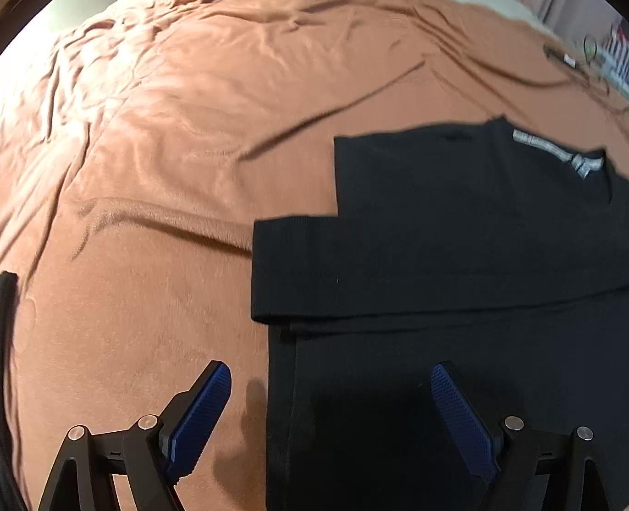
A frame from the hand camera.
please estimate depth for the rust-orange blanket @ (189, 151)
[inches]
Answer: 8.1 in
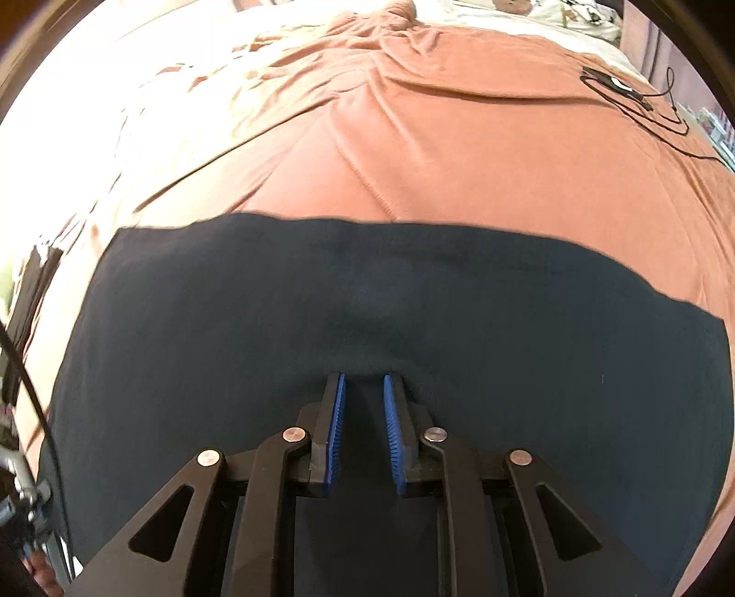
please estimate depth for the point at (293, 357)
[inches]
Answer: 5.6 in
